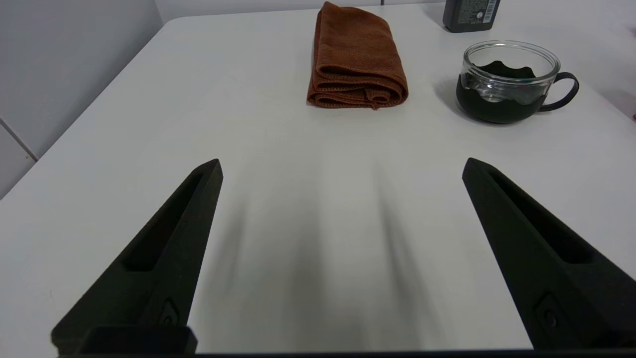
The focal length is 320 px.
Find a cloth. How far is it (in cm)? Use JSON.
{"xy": [358, 78], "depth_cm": 31.3}
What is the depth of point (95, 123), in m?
0.329
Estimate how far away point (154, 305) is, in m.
0.069
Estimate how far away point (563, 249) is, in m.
0.081
